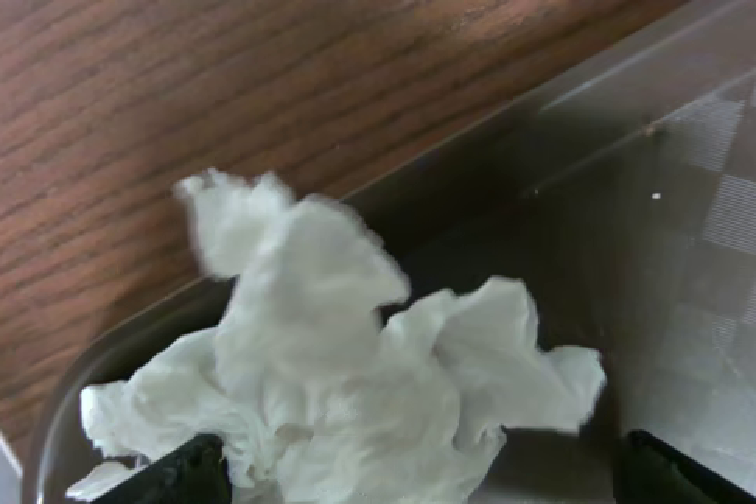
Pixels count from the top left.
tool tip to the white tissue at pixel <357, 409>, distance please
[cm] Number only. 1.5
